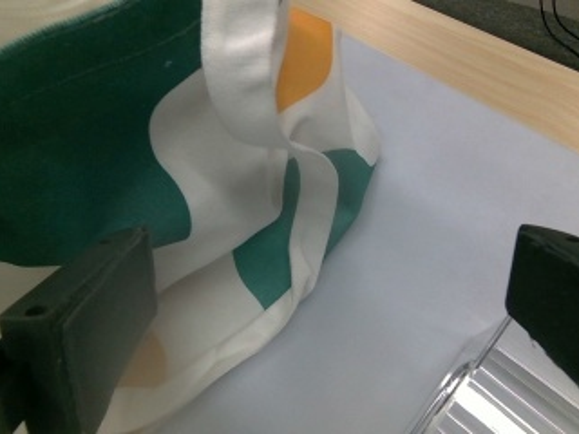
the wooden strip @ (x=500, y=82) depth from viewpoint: 13.7 inches
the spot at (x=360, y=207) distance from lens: 10.5 inches
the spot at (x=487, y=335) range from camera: 9.3 inches
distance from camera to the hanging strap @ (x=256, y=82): 5.0 inches
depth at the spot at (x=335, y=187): 8.9 inches
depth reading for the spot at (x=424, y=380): 9.1 inches
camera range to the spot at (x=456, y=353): 9.3 inches
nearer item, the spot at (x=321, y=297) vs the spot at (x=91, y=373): the spot at (x=91, y=373)
